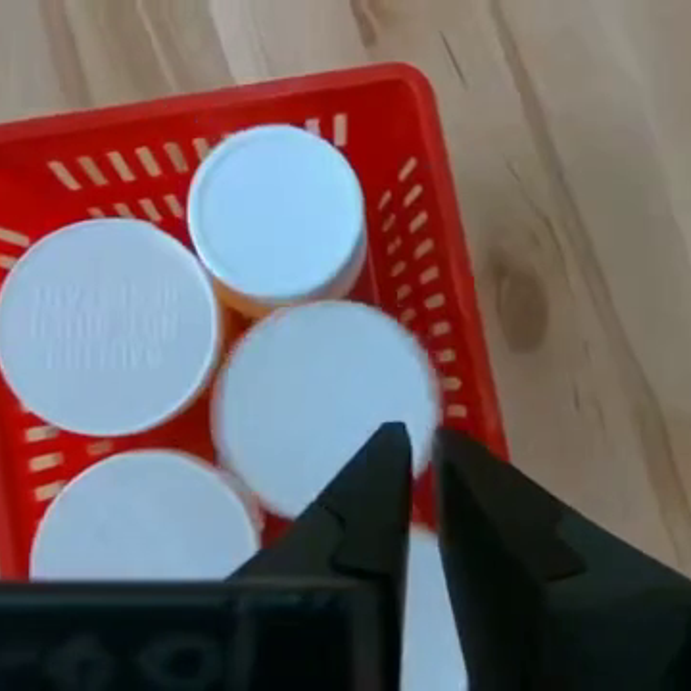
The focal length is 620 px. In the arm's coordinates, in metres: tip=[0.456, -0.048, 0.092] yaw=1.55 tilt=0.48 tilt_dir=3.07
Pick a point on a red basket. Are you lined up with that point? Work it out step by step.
Red basket: pixel (438, 315)
Where the gripper would land: (397, 448)
Offset right in the image: about 0.007 m
Offset up in the image: about 0.033 m
Image right, in the arm's axes = (cos(yaw), sin(yaw)) = (cos(1.55), sin(1.55)) = (0.021, 1.000)
Image up, in the arm's axes = (-sin(yaw), cos(yaw)) = (-1.000, 0.021)
Move = offset right * image right + offset up * image up = 0.007 * (0.021, 1.000) + 0.033 * (-1.000, 0.021) = (-0.033, 0.008) m
Goal = tip + move = (0.456, -0.048) + (-0.033, 0.008) = (0.423, -0.040) m
Length of the move = sqrt((-0.033)^2 + 0.008^2) = 0.034 m
Lined up (within 0.02 m)? 0.034 >= 0.02, so no
